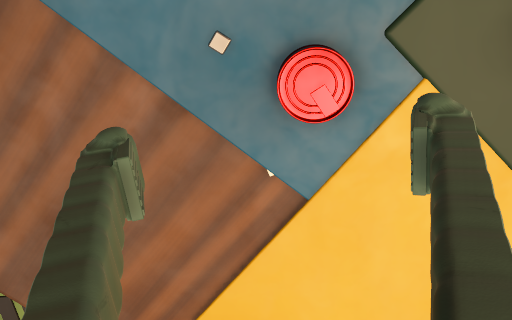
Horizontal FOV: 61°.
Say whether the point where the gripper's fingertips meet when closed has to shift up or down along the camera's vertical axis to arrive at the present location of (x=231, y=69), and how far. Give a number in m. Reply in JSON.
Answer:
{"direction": "up", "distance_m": 0.068}

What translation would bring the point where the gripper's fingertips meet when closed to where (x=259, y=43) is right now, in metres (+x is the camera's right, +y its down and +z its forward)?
(-0.006, -0.087, 0.120)

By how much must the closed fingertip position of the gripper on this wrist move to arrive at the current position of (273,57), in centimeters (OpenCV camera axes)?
(0.6, -7.6, 12.3)

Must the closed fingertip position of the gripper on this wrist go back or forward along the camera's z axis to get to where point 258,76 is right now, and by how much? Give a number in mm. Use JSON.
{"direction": "forward", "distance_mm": 130}

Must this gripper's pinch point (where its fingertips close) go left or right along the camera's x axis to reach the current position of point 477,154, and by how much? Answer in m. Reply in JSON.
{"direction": "right", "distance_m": 0.070}

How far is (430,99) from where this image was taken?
20.5 centimetres

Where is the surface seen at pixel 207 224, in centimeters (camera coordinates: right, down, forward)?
(-4.7, 6.2, 42.3)

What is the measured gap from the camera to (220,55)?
358mm

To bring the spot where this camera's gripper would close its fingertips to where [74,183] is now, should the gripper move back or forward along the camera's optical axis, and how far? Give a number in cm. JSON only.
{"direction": "back", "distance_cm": 5.4}

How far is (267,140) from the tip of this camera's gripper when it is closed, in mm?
150

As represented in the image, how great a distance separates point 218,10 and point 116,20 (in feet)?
0.273

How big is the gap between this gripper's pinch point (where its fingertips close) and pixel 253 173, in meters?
0.169

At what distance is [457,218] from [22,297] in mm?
481

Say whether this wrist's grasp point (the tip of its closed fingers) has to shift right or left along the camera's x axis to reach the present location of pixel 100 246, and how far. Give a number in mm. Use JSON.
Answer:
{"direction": "left", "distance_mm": 55}

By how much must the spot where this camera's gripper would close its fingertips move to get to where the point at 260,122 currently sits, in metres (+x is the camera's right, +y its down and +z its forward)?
(-0.005, -0.025, 0.144)

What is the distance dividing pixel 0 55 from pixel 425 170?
1.168ft

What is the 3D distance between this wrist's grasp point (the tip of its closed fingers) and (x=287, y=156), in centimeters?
15.6

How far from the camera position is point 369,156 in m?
0.381

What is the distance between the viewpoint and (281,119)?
37.6cm

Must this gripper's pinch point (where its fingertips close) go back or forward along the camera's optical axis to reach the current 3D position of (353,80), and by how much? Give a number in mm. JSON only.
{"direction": "forward", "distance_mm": 110}
